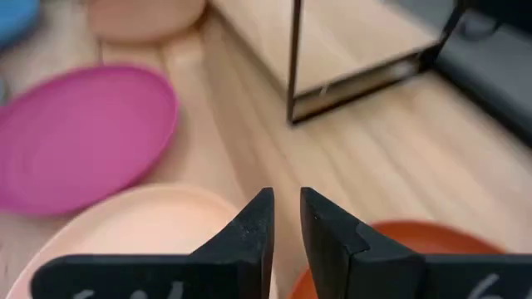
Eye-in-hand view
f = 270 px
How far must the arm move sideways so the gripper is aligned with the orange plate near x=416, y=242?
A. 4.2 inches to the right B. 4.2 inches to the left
A.
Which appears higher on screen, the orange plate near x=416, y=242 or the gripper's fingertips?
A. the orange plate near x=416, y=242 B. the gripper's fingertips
B.
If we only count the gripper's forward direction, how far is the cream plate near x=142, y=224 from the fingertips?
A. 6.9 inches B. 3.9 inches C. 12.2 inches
B.
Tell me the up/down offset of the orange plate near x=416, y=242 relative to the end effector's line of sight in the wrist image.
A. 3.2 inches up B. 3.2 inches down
B.
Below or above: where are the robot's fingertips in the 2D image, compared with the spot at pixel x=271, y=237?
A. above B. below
A.
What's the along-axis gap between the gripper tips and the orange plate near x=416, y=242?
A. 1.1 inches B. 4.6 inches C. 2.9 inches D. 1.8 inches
C.
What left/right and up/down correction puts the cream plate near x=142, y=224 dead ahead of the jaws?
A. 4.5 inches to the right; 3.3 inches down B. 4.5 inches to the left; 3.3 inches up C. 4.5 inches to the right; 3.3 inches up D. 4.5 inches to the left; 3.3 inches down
D.
